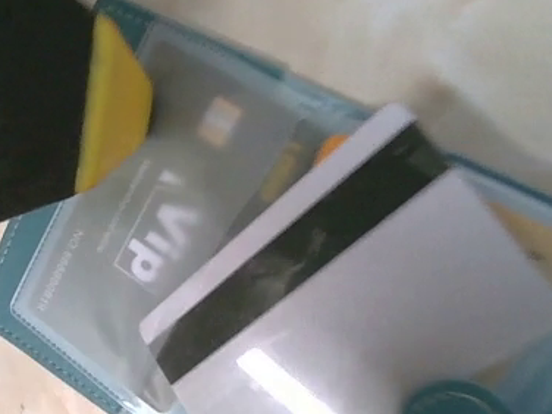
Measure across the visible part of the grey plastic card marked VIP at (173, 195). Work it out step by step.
True span ≈ 9.7 cm
Endpoints: (81, 358), (247, 66)
Span in the image = sqrt((247 - 81)^2 + (358 - 66)^2) = 336 px
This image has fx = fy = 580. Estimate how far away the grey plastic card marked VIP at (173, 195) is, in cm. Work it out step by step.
Depth = focal length * true span / span in the image = 580 * 9.7 / 336 = 16.7 cm
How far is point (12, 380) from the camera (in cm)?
19.5
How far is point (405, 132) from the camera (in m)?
0.118
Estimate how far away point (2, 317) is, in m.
0.191
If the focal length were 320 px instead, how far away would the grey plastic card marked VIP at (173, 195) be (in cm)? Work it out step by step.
Depth = focal length * true span / span in the image = 320 * 9.7 / 336 = 9.2 cm
